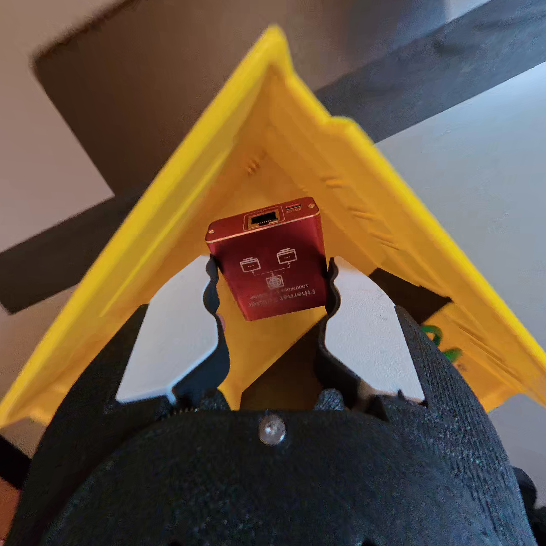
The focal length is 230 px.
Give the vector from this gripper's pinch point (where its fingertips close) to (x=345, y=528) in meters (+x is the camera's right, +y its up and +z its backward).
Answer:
(0.012, -0.051, 0.106)

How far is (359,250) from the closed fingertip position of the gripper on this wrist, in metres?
0.091

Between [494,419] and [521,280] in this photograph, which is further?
[494,419]

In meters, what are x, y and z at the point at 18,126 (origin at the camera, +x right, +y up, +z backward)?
(-0.176, 0.101, -0.159)

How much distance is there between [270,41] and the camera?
67 millimetres

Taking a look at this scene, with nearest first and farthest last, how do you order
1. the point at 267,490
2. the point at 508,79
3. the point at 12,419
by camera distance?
the point at 267,490 → the point at 12,419 → the point at 508,79

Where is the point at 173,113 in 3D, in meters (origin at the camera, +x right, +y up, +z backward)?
(-0.069, 0.111, -0.160)

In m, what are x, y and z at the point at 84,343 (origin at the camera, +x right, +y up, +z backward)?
(-0.116, -0.043, -0.141)

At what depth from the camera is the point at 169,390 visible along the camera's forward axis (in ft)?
0.200

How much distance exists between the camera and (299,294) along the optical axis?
0.137 m

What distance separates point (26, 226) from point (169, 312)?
0.191m

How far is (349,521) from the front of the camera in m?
0.038

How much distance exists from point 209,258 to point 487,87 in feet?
0.736

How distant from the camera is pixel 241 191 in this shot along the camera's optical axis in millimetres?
175

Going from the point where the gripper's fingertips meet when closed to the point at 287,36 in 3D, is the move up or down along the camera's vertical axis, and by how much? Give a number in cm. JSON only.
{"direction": "up", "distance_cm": 14.3}

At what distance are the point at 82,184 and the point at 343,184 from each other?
190 millimetres

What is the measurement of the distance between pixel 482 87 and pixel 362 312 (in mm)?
198

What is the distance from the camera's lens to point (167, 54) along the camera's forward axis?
0.148 m

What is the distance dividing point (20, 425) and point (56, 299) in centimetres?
17.5

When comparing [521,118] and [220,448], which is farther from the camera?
[521,118]

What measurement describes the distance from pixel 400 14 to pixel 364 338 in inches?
8.04

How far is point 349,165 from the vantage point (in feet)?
0.299

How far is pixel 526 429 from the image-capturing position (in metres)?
0.281

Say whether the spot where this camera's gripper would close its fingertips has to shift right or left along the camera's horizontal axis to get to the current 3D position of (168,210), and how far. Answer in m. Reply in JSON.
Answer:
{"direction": "left", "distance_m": 0.044}

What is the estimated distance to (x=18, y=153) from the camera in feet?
0.539

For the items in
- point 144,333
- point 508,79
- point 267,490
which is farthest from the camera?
point 508,79
